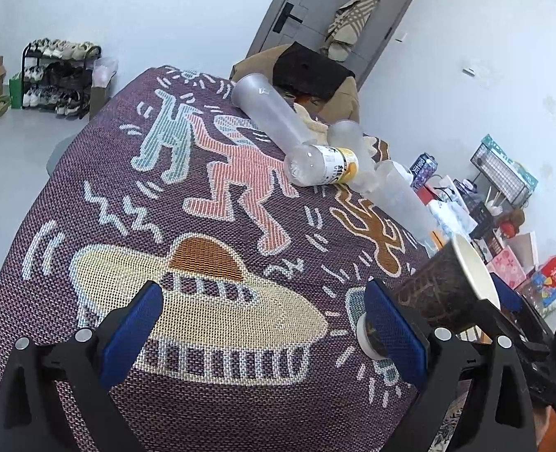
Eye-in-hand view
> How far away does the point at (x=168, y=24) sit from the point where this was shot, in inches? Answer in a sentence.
The estimated depth of the point at (x=168, y=24) from the camera is 44.5 inches.
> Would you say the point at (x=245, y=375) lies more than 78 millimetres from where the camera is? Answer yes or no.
Yes
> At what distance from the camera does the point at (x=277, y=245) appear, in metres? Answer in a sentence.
The camera sees the point at (x=277, y=245) at a depth of 0.278 metres.
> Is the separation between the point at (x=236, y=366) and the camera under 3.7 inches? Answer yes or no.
No
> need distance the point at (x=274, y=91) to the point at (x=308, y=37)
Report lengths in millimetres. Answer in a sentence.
The actual distance between the point at (x=274, y=91) and the point at (x=308, y=37) is close to 1413 millimetres.
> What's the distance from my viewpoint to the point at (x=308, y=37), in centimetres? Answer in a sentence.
The distance from the camera to the point at (x=308, y=37) is 137.6 centimetres.
